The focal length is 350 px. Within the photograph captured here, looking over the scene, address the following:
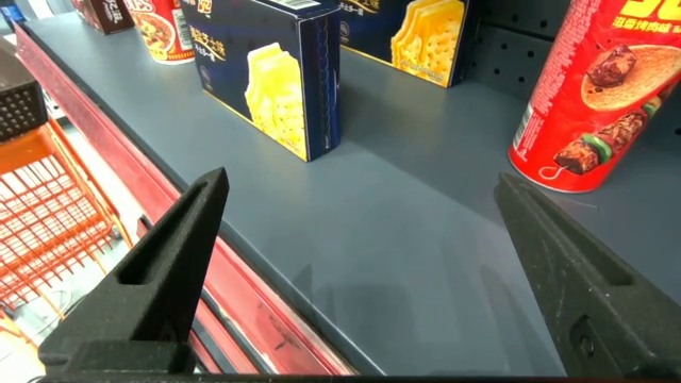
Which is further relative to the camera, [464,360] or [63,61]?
[63,61]

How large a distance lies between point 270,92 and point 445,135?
5.97 inches

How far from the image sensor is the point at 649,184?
0.870 feet

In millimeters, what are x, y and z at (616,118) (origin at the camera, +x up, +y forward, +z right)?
(42, 213, 167)

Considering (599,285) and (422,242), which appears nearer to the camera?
(599,285)

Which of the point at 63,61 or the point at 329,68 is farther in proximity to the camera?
the point at 63,61

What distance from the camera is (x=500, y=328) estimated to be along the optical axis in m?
0.188

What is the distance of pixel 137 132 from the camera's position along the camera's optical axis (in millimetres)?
306

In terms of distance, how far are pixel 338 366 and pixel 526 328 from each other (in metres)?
0.103

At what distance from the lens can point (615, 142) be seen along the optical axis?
0.224 meters

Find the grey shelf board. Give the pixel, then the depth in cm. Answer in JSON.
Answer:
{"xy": [404, 245], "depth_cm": 22.6}

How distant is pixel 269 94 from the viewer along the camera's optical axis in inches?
10.65

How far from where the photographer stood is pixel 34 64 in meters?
0.427

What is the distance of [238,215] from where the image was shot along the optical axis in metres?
0.242

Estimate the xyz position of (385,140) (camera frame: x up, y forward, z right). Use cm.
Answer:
(4.0, 30.0, 3.7)

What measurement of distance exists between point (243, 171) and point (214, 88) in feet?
0.375

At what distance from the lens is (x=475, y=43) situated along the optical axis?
0.366 metres

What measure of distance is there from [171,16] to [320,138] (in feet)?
0.753
